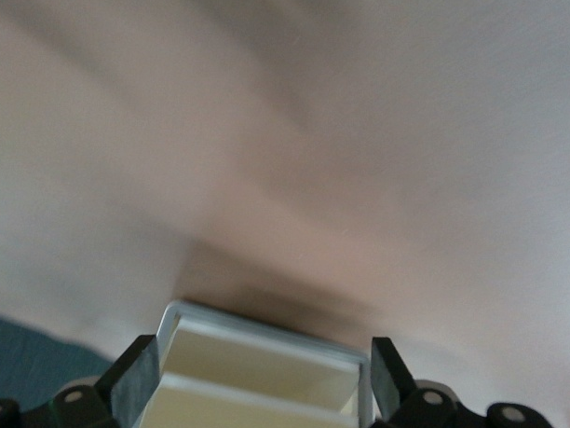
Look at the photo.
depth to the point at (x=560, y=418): 23.2 in
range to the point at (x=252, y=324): 18.0 in
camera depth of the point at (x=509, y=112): 7.1 in
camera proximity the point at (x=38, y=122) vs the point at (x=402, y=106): the point at (x=402, y=106)
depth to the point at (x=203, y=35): 6.9 in
